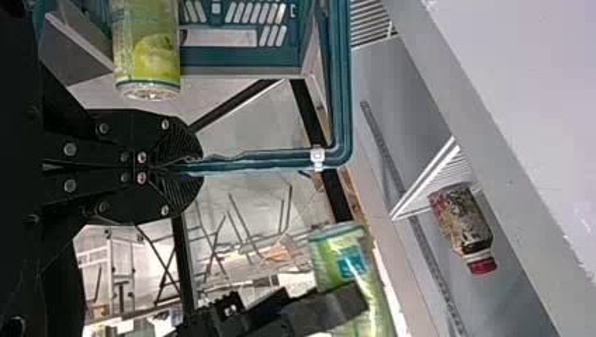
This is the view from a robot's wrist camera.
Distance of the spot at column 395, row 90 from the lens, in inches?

Roughly 27.4 inches

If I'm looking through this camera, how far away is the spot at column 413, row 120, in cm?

Roughly 66.4 centimeters

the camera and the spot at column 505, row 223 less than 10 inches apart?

Yes

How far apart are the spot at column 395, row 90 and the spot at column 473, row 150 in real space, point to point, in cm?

Roughly 55.4 centimeters

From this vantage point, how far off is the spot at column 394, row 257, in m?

Roughly 0.614 meters

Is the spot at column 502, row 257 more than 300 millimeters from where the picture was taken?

Yes

